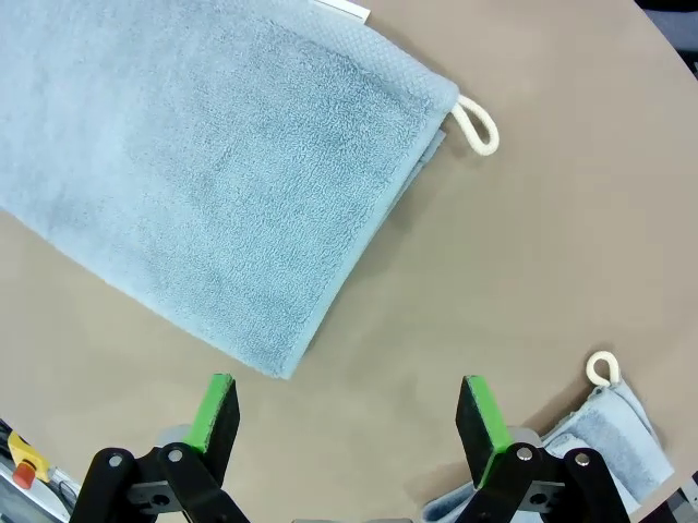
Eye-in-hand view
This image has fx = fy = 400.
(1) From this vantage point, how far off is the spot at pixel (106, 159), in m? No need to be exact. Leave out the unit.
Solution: 0.19
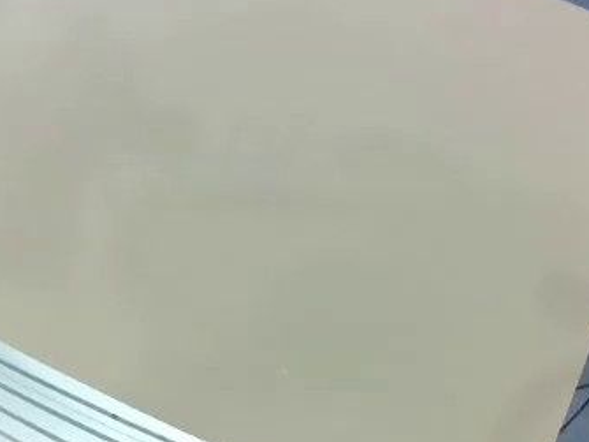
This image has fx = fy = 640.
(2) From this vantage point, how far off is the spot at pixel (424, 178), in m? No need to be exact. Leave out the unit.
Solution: 0.64
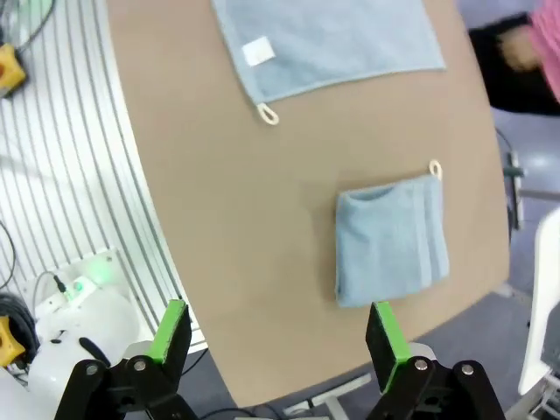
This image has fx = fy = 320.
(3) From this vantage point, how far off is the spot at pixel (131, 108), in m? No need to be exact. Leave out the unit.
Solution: 0.36
